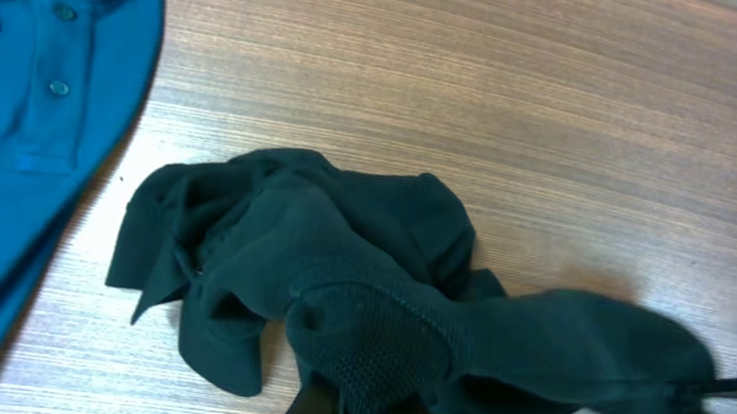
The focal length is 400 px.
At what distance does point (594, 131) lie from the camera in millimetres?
371

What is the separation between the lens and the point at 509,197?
1.136 ft

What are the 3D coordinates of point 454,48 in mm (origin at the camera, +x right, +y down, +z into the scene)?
(79, -146, 368)

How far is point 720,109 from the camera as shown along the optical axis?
395 millimetres

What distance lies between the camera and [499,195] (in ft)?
1.134

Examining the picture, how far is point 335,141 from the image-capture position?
33.6 centimetres

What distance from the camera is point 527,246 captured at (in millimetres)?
340

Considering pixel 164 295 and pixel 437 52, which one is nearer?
pixel 164 295

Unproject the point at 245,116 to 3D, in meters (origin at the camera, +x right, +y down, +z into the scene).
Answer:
(-0.102, -0.075, 0.330)

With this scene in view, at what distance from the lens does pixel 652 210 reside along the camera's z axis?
0.363 m

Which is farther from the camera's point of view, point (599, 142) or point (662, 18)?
point (662, 18)

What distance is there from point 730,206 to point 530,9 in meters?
0.265

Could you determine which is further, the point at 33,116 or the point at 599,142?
the point at 599,142

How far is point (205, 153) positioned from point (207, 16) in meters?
0.125

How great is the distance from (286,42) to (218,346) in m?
0.253

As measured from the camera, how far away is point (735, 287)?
0.359 m

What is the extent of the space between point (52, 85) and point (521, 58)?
1.298 ft

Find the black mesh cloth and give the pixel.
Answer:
(337, 297)
